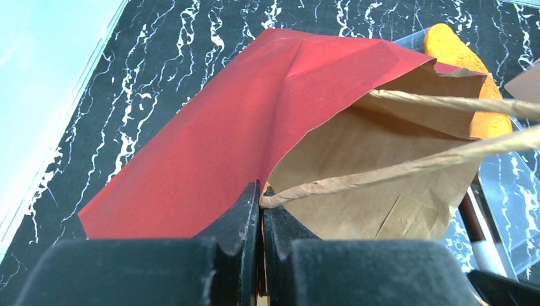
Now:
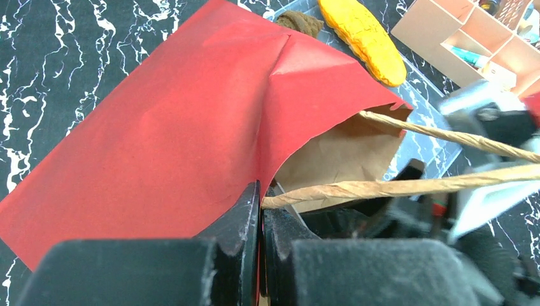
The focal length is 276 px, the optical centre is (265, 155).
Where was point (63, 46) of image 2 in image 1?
[181, 55]
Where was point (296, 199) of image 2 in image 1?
moved
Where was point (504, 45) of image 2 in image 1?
out of view
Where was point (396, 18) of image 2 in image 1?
[515, 72]
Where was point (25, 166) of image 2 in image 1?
[131, 150]
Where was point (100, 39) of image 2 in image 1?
[210, 52]
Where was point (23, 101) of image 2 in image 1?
[142, 96]
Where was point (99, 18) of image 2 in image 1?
[213, 34]
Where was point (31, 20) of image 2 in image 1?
[162, 30]
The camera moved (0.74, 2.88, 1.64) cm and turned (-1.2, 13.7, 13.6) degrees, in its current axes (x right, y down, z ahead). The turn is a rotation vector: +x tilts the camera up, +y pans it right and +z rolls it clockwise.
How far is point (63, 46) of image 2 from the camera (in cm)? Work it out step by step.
Match in image 1: (181, 55)
Lens distortion: small
With the camera's turn undone = (181, 55) rotated by (1.2, -13.7, -13.6) degrees = (75, 70)
Parallax in y = 70 - 46 = 24 px
Pixels from centre = 70 - 155 = -85 px
Depth = (focal length * move down - pixels from centre * move ahead) / parallax = (276 * 2.88 - (-85) * 1.64) / 24 = (794.88 - (-139.4)) / 24 = 934.28 / 24 = 38.9 cm
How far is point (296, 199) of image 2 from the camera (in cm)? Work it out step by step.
Match in image 1: it moved, so can't triangulate
Depth: about 11.4 cm
